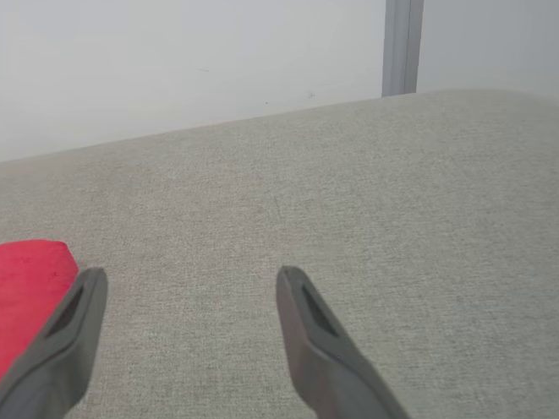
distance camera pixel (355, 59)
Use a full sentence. From where the picture was taken, pixel (355, 59) is about 0.636 m away.
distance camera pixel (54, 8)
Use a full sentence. From where the picture was taken, pixel (54, 8) is about 0.521 m away.
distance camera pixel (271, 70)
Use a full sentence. From where the picture was taken, pixel (271, 70) is about 0.625 m away.
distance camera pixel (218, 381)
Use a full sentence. From where the picture was taken, pixel (218, 381) is about 0.208 m away.
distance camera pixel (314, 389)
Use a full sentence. From where the picture was taken, pixel (314, 389) is about 0.082 m away.
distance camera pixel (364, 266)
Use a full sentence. From where the picture was taken, pixel (364, 266) is about 0.265 m away.
